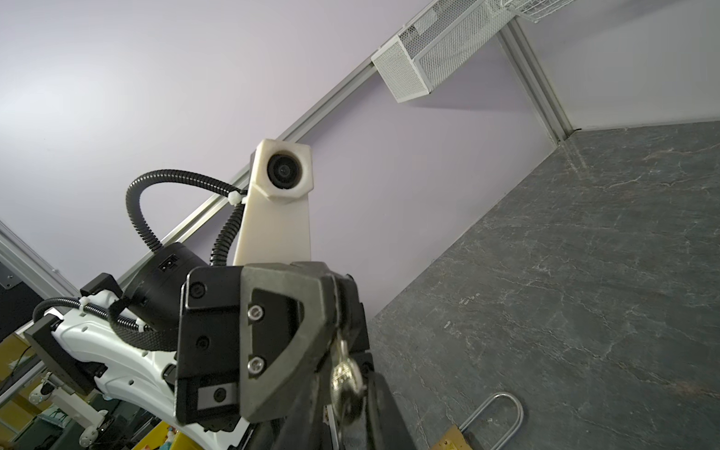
Operator: Which of these is closer to the viewer: the spot at pixel column 586, row 112 or the spot at pixel column 513, row 387?
(A) the spot at pixel column 513, row 387
(B) the spot at pixel column 586, row 112
Robot: A
Operator: Say the depth of the spot at pixel column 557, row 31.
(A) 61.7 cm
(B) 37.4 cm
Robot: A
Operator: What depth does the camera see the spot at pixel column 398, row 281 at?
(A) 128.0 cm
(B) 73.4 cm
(C) 223.3 cm
(D) 389.5 cm
Robot: B
Operator: Next, the distance between the spot at pixel column 574, row 384 and the spot at pixel column 611, row 327.
(A) 2.2 cm
(B) 4.0 cm
(C) 1.2 cm
(D) 7.4 cm
Robot: D
